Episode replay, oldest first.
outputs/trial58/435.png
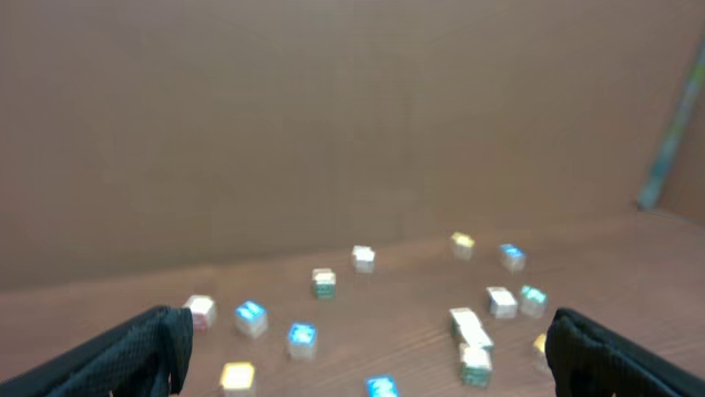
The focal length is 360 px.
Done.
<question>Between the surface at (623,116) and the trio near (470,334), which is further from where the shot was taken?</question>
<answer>surface at (623,116)</answer>
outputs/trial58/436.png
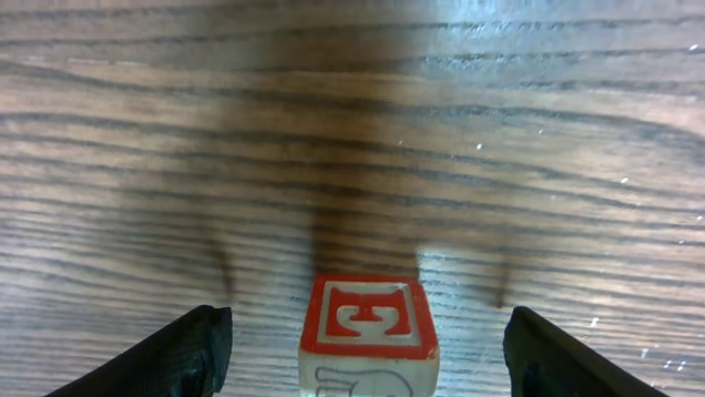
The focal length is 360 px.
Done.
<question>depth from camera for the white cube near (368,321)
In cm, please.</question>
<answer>8.4</answer>
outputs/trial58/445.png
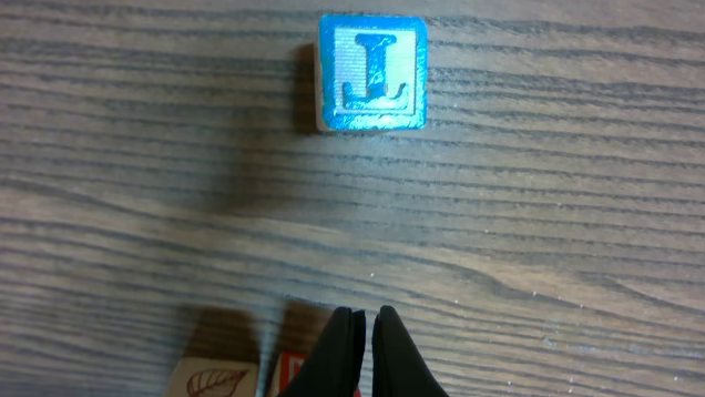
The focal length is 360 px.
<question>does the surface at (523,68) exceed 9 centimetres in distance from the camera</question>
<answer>yep</answer>
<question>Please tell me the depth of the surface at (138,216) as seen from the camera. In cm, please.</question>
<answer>12.3</answer>
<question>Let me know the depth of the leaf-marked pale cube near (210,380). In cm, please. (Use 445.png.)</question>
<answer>12.3</answer>
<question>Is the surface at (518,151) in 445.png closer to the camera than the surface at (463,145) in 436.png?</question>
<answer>nope</answer>
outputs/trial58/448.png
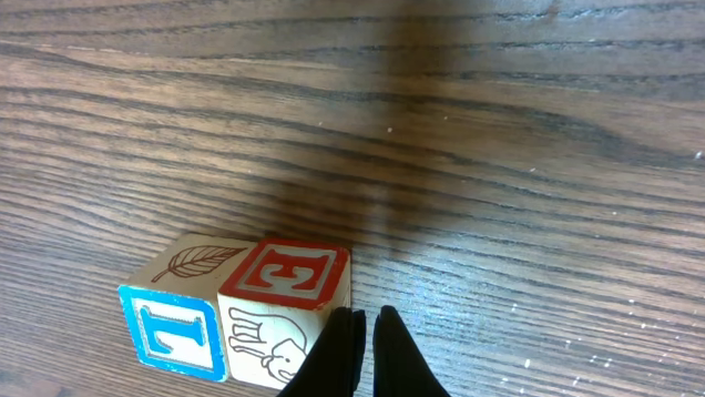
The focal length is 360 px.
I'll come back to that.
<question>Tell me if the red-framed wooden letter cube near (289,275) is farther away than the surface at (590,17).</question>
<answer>yep</answer>
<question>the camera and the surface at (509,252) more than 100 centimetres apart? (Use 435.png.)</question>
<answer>nope</answer>
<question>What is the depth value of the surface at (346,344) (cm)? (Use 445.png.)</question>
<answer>7.7</answer>
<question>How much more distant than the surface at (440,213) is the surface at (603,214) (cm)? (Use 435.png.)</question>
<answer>12.5</answer>
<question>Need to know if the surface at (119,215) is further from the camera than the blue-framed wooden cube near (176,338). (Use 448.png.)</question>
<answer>yep</answer>
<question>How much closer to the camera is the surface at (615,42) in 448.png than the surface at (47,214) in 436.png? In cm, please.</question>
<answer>2.1</answer>
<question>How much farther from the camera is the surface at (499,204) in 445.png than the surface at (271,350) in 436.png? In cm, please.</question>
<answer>2.9</answer>
